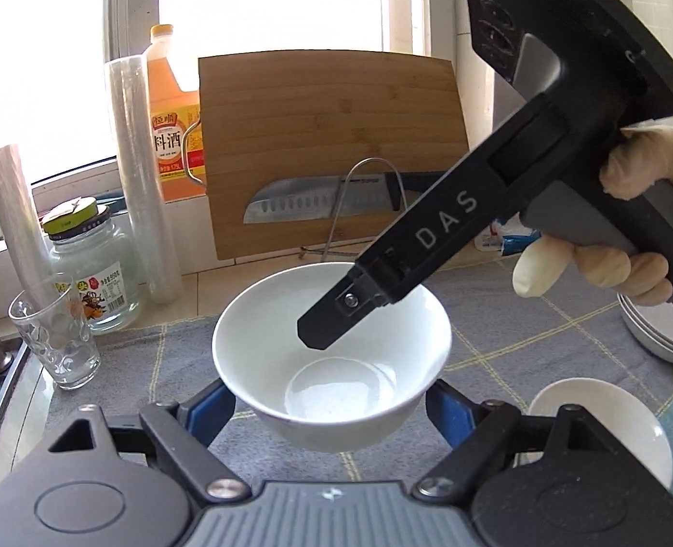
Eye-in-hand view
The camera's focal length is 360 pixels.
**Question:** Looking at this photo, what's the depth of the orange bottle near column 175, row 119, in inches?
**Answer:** Approximately 15 inches.

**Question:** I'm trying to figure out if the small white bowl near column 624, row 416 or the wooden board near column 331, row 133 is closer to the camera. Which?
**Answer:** The small white bowl.

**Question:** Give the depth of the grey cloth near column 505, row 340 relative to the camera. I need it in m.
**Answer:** Approximately 0.34 meters.

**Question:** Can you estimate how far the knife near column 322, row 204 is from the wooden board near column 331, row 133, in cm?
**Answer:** Approximately 9 centimeters.

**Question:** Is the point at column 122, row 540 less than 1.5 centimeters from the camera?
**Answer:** No.

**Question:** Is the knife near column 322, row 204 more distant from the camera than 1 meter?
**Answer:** No.

